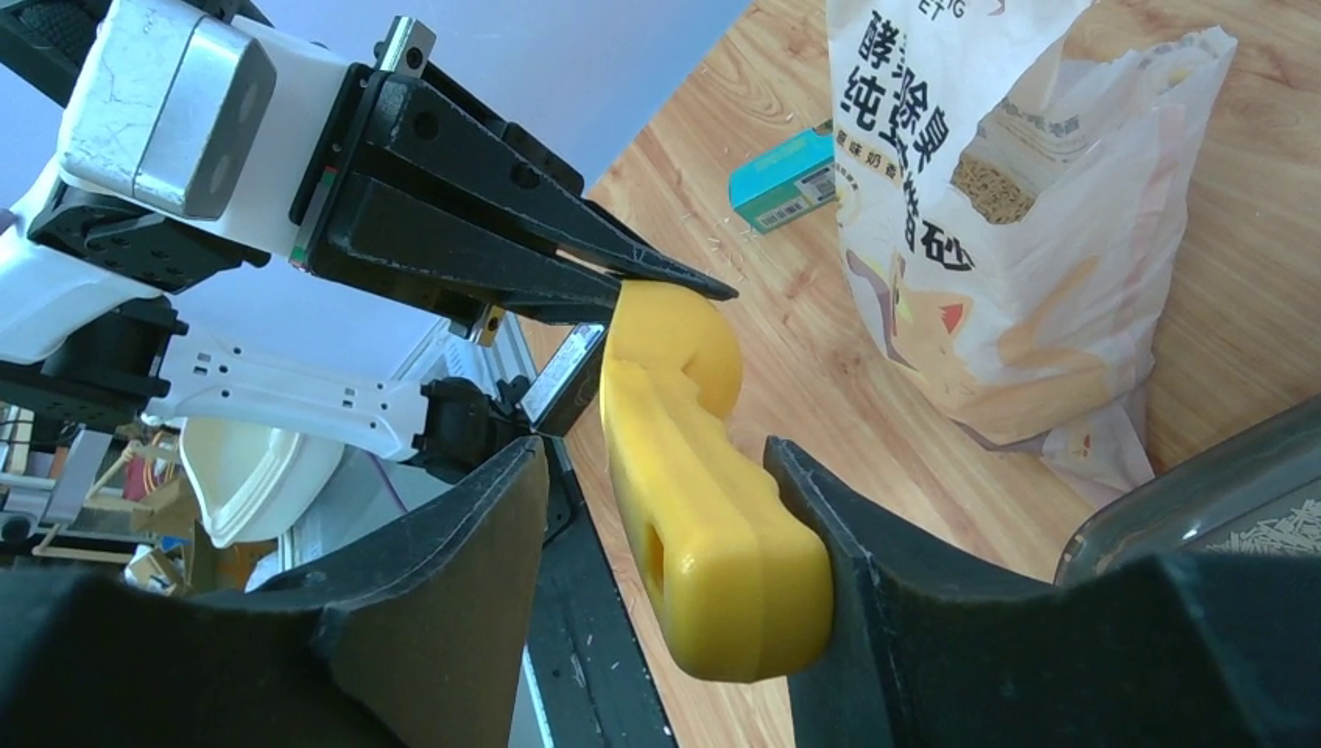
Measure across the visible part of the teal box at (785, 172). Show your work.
Actual size ~ 5.9 cm
Edge pixels: (774, 149), (806, 213)
Apparent size = sqrt((806 - 774)**2 + (213 - 149)**2) = 72 px
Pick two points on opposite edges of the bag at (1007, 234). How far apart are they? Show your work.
Actual size ~ 15.8 cm
Edge pixels: (841, 202), (1171, 267)
Apparent size = sqrt((1171 - 841)**2 + (267 - 202)**2) = 336 px
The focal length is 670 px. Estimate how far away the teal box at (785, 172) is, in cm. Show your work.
Distance from the camera = focal length * actual size / apparent size = 670 * 5.9 / 72 = 54.9 cm
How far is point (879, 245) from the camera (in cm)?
37.7
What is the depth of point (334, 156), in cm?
18.9
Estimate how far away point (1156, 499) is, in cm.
30.0
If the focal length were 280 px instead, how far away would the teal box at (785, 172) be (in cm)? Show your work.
Distance from the camera = focal length * actual size / apparent size = 280 * 5.9 / 72 = 22.9 cm
